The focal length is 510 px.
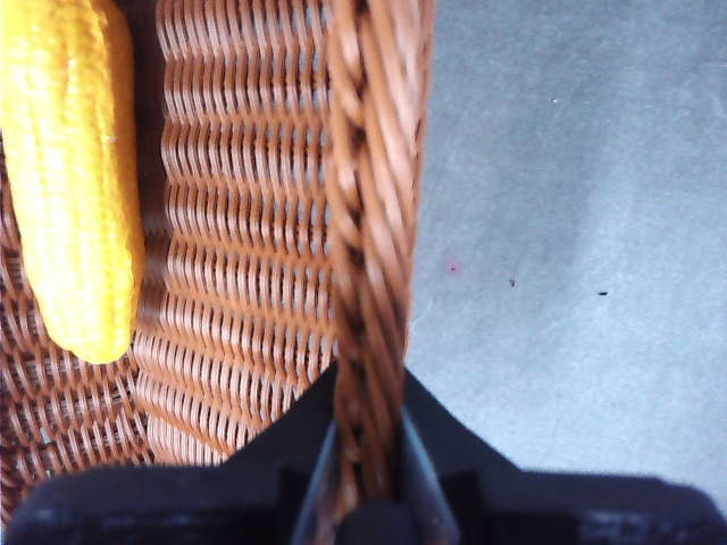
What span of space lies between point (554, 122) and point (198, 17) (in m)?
0.217

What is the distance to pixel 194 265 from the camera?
20.7 cm

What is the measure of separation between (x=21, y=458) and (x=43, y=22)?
0.189 metres

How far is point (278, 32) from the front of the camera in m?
0.169

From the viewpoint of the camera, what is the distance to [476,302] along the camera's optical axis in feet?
1.077

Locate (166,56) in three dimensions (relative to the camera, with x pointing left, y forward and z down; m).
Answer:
(0.080, 0.199, -0.083)

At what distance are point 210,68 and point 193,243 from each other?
67mm

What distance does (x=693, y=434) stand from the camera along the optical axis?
0.318 meters

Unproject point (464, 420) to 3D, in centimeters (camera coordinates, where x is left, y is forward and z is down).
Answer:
(-5.9, 33.4, 9.8)

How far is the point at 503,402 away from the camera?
1.082 feet

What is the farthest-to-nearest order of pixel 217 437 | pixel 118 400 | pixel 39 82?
1. pixel 118 400
2. pixel 217 437
3. pixel 39 82

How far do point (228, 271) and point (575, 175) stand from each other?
0.224 m

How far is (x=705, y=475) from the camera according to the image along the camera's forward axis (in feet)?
1.044

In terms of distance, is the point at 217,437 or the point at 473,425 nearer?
the point at 217,437

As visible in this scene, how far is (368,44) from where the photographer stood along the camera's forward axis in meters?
0.084

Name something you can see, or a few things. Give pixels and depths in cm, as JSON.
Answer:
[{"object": "yellow corn cob", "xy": [72, 170], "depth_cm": 18.8}, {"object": "basket", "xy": [251, 227], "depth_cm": 18.8}]

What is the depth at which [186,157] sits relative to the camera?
201 mm

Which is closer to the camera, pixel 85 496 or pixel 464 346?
pixel 85 496
